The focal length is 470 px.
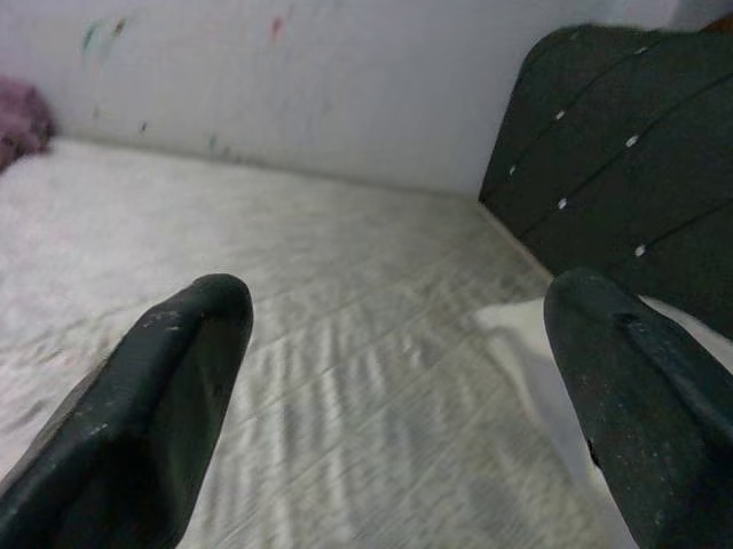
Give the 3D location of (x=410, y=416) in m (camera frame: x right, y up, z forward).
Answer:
(0.053, -0.192, 0.633)

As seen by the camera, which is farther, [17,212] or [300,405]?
[17,212]

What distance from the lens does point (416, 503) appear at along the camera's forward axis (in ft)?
1.703

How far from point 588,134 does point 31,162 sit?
1.262 meters

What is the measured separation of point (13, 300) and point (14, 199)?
1.172ft

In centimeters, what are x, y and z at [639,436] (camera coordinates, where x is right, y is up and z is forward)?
(4.1, -2.5, 7.1)

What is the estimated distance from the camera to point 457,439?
2.015ft

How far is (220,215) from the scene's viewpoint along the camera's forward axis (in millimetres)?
1030

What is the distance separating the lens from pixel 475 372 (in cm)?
74.7

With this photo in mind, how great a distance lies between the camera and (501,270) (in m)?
1.086

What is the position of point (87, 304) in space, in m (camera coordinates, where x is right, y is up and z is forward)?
(-0.420, -0.044, 0.689)

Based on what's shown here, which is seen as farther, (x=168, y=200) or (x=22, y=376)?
(x=168, y=200)

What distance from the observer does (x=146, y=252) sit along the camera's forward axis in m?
0.845

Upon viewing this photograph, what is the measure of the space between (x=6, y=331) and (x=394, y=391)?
52.5 centimetres

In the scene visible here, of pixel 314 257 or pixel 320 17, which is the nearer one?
pixel 314 257

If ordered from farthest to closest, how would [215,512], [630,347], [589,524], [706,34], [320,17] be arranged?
[320,17]
[706,34]
[589,524]
[215,512]
[630,347]

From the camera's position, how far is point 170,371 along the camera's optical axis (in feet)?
0.214

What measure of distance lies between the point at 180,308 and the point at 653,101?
104.4 cm

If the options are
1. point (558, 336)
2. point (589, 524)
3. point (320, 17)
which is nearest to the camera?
point (558, 336)

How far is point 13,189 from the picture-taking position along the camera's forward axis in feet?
3.095

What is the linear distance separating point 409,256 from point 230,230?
39.0cm

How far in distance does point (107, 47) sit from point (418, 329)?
41.95 inches

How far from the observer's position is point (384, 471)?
0.546m
